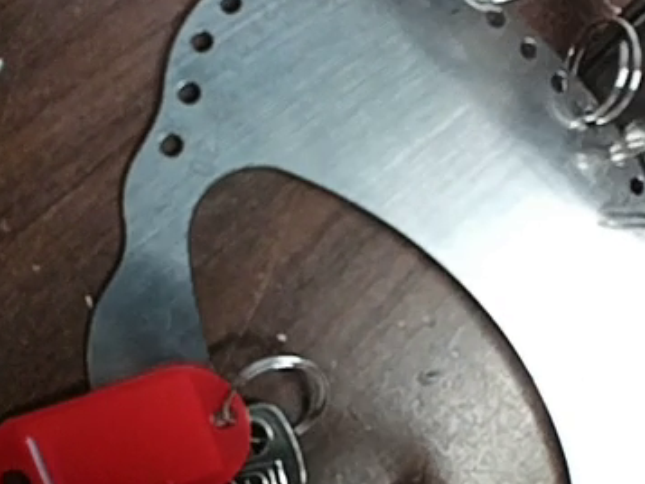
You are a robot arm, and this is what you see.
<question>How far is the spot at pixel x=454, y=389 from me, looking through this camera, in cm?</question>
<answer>11.2 centimetres</answer>
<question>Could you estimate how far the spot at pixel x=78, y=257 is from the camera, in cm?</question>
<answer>9.8 centimetres</answer>
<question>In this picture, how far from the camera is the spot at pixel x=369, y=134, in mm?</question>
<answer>112 millimetres</answer>
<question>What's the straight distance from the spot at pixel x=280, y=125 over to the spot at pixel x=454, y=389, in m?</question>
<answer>0.059 metres</answer>
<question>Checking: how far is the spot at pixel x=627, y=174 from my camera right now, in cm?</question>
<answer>12.6 centimetres</answer>
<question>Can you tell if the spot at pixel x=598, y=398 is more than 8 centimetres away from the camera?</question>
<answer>Yes</answer>
